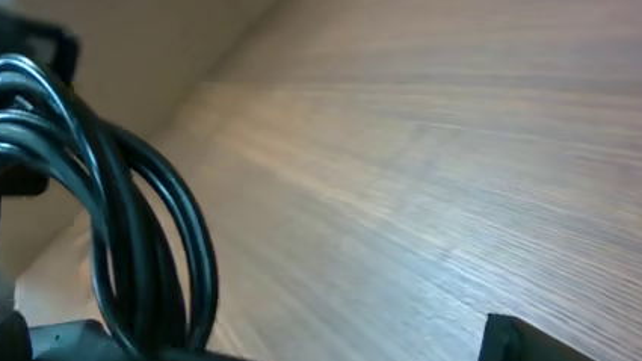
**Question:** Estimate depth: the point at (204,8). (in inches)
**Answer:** I'd say 35 in.

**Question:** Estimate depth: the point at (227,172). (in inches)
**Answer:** Roughly 23 in.

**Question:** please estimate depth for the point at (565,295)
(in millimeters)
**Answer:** Close to 270 mm.

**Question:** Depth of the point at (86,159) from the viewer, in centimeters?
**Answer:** The point at (86,159) sits about 9 cm away.

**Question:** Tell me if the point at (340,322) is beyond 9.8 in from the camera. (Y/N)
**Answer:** Y

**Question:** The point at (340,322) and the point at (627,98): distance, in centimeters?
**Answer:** About 23 cm apart.

